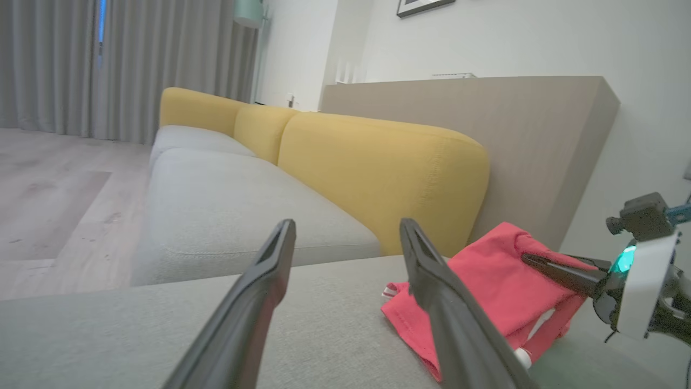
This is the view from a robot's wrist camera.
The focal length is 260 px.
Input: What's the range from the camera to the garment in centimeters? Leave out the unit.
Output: 30.6
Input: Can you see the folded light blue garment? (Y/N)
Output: N
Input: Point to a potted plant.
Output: No potted plant in view
